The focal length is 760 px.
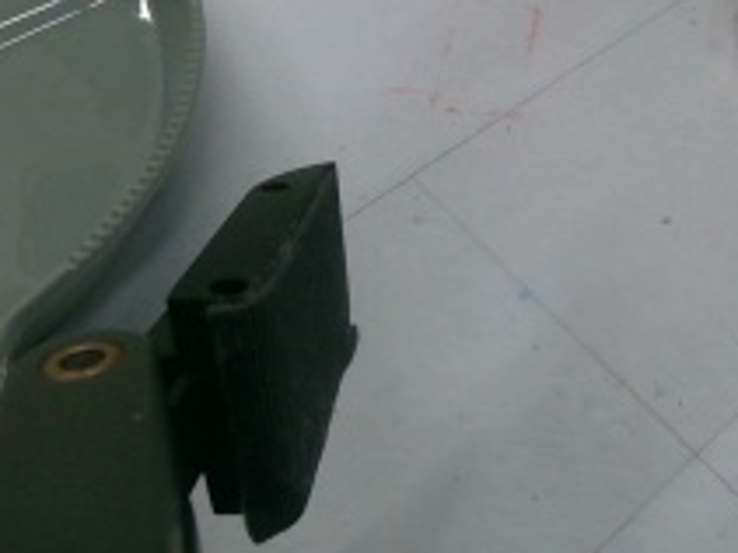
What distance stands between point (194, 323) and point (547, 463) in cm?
9.0

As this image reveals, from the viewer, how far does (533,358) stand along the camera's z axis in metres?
0.159

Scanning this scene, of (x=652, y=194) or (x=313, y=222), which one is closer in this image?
(x=313, y=222)

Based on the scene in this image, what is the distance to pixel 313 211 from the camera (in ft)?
0.325

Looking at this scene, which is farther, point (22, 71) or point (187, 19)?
point (22, 71)

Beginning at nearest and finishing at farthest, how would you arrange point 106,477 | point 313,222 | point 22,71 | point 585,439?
point 106,477, point 313,222, point 585,439, point 22,71

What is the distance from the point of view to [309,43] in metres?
0.217

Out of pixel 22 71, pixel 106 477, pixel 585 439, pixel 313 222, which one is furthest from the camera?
pixel 22 71

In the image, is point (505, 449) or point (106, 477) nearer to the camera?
point (106, 477)

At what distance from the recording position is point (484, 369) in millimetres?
160

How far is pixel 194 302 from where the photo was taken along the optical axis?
81 millimetres

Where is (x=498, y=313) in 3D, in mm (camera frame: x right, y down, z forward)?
(29, 8, 166)

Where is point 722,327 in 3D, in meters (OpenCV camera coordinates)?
(0.077, 0.011, 0.156)

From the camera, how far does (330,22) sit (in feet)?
0.724

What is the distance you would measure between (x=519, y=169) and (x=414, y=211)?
28 mm

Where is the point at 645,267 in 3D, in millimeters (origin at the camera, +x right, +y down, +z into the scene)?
(63, -2, 167)

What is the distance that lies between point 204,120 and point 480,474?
0.117 meters

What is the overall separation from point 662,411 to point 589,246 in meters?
0.043

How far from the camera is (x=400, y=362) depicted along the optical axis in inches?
6.44

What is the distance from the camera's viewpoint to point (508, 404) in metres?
0.155

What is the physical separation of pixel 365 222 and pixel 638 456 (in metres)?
0.083

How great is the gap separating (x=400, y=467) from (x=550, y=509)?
31 millimetres

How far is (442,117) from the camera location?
0.648 ft
